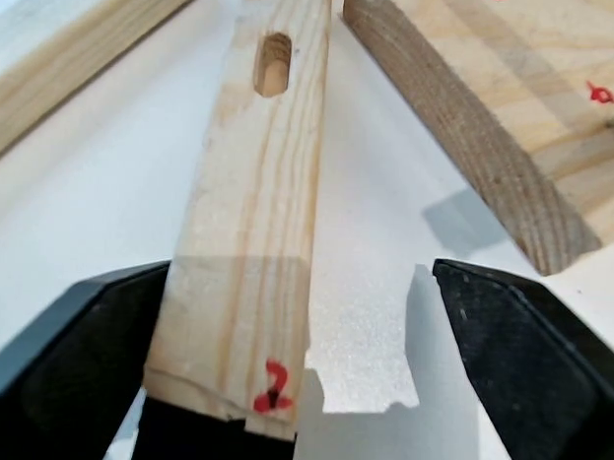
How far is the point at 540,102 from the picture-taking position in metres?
0.097

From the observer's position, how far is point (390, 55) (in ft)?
0.421

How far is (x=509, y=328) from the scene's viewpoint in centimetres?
6.3

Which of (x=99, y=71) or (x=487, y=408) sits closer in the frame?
(x=487, y=408)

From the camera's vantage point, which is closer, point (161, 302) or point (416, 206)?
point (161, 302)

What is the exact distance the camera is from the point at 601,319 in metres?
0.095

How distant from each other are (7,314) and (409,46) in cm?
16.1

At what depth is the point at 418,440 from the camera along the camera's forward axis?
0.080 meters

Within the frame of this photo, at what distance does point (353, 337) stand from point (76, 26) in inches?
5.69

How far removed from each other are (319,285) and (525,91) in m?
0.091

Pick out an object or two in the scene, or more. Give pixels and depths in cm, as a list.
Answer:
- leg [252, 222]: 7.5 cm

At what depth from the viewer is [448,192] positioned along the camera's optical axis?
11.3 cm

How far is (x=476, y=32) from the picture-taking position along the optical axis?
0.112 m

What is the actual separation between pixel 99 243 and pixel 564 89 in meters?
0.161

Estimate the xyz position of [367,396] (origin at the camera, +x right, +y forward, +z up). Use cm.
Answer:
(1.8, 8.5, -4.9)

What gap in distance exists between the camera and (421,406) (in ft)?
0.275

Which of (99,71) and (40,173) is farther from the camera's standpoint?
(99,71)

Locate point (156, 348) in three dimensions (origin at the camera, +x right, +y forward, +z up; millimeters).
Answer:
(-33, 63, -26)
